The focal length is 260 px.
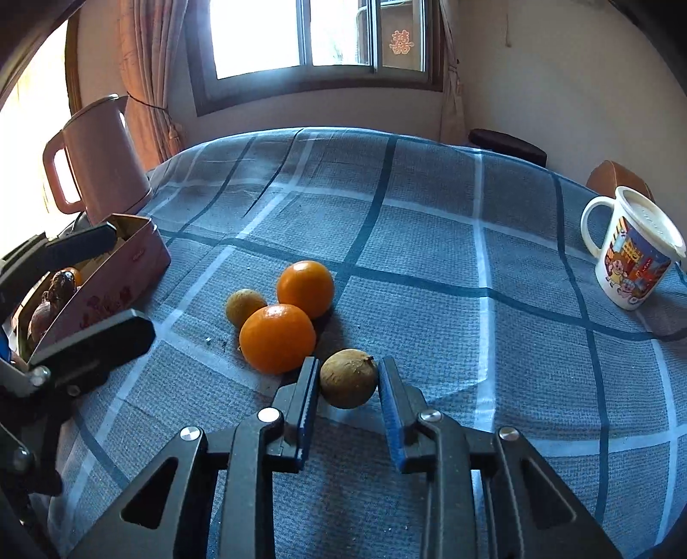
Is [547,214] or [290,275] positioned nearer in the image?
[290,275]

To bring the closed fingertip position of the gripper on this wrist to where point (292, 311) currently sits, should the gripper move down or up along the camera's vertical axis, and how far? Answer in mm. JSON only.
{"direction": "up", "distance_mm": 29}

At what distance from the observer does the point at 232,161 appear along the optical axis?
318mm

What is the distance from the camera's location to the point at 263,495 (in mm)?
49

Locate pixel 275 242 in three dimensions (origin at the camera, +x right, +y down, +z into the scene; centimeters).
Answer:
(-6.2, -4.7, 21.9)

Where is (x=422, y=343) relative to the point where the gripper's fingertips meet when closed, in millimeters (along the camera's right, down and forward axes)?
(43, -9, 20)

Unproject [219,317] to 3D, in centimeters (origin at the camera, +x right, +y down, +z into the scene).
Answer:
(-8.7, 1.5, 16.5)

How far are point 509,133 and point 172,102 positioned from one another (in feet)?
7.615

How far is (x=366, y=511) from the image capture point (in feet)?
0.286

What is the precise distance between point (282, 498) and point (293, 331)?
0.268ft

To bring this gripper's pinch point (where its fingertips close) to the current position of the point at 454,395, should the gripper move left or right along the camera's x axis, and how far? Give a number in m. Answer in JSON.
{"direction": "right", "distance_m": 0.055}

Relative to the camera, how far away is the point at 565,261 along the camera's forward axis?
19.9 centimetres

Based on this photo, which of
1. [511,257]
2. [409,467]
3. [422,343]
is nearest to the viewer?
[409,467]

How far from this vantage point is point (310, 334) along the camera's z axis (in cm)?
13.0

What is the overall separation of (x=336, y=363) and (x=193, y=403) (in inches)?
3.55

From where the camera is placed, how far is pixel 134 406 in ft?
0.380

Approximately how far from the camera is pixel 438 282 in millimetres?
180

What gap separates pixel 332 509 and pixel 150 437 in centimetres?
11.0

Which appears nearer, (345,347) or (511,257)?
(345,347)

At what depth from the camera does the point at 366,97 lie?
1.268 m

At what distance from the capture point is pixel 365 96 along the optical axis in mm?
1256

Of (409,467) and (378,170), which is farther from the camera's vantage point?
(378,170)

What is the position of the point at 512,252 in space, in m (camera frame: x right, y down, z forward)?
(0.152, -0.040, 0.206)

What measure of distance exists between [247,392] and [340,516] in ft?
0.267

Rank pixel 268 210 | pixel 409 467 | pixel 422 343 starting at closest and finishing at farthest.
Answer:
pixel 409 467 → pixel 422 343 → pixel 268 210

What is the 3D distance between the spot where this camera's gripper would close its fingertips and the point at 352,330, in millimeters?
34

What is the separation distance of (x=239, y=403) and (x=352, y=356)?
2.72 inches
